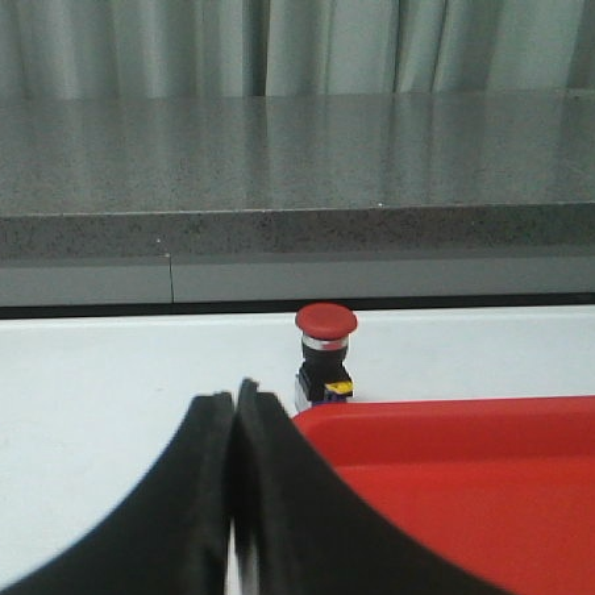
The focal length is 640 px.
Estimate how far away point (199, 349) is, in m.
0.510
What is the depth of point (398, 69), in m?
1.063
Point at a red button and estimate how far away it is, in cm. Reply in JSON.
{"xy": [327, 321], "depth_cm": 39.1}
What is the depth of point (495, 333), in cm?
52.1
